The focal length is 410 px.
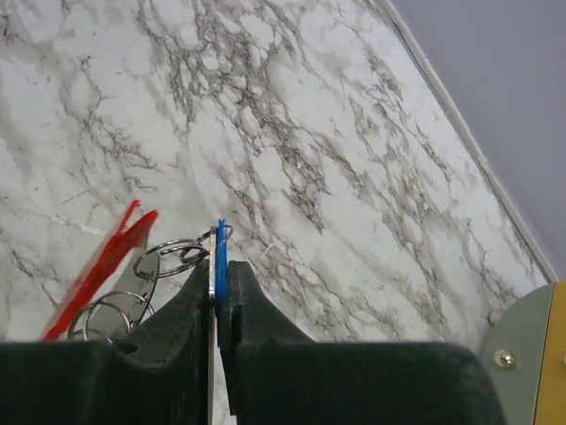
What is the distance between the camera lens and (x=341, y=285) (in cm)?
50.3

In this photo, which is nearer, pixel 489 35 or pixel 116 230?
pixel 116 230

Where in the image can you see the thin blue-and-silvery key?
(220, 244)

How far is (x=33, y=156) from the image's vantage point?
38.7cm

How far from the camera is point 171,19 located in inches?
19.95

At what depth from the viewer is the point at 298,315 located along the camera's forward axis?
0.47 meters

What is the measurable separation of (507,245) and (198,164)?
1.619ft

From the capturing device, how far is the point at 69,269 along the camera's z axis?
373 mm

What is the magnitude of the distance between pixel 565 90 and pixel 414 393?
698mm

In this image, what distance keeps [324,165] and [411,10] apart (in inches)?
14.03

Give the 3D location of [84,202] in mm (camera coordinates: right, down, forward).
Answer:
(-200, -10, 396)

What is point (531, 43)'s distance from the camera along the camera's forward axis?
0.60 metres

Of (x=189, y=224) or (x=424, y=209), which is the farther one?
(x=424, y=209)

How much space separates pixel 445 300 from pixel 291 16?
45.3 cm

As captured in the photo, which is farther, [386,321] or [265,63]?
[265,63]

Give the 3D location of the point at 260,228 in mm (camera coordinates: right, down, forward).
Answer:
(-27, 19, 477)

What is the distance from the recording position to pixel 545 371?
0.47 metres

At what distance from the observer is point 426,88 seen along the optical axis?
689mm
